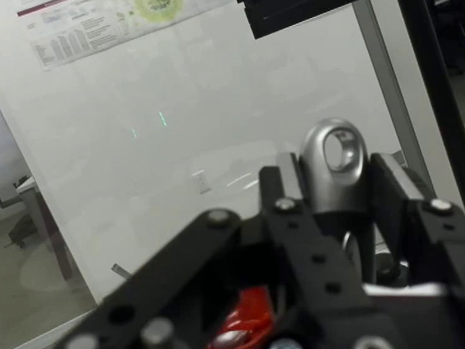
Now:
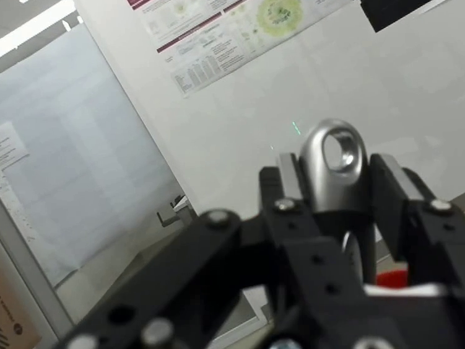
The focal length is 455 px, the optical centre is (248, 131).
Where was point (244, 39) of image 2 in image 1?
[119, 20]
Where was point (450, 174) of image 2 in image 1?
hidden
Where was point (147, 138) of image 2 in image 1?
out of view
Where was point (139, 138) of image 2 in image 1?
out of view
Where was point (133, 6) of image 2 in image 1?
out of view
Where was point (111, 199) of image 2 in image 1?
out of view
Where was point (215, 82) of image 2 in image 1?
[81, 58]
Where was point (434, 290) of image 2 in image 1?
on the gripper
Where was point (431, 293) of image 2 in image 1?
on the gripper
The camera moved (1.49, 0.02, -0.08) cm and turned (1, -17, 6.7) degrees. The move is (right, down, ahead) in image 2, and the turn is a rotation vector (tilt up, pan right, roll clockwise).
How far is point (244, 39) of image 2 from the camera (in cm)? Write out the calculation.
Same point in image 1: (119, 20)
Lens distortion: small
Without the rotation = (119, 20) rotated by (-1, 17, -6.7) degrees = (246, 40)
Shift in x = 246 - 244 = 2 px, too small to triangulate
Estimated depth ~ 258.1 cm
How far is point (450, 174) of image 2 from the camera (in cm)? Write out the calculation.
Same point in image 1: hidden, so can't triangulate
Estimated depth ~ 270.8 cm
